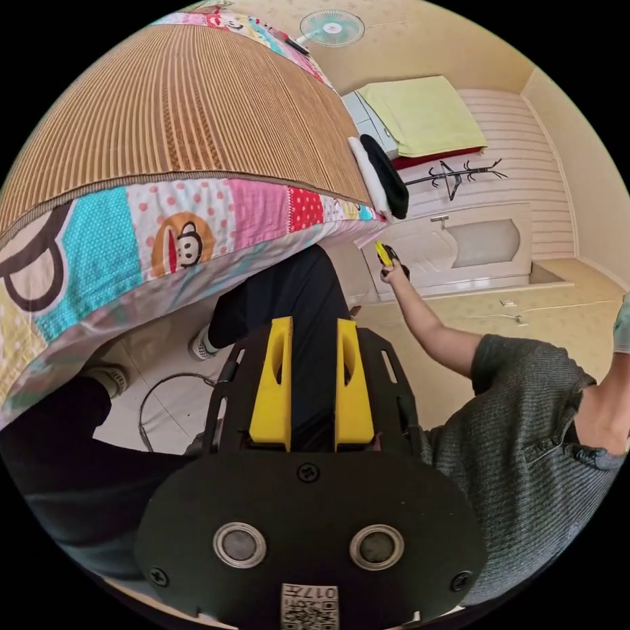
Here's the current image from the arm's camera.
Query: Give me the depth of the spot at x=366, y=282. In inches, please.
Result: Looks like 94.1 inches.
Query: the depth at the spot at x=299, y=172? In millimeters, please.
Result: That's 329 millimeters.
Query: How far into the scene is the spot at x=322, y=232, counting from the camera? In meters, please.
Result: About 0.430 meters from the camera.
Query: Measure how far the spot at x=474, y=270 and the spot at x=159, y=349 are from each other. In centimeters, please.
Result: approx 284.4 centimeters
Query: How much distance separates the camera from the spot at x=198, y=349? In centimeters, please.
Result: I'd estimate 65.0 centimeters.
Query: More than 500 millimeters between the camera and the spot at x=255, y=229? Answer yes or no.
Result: no
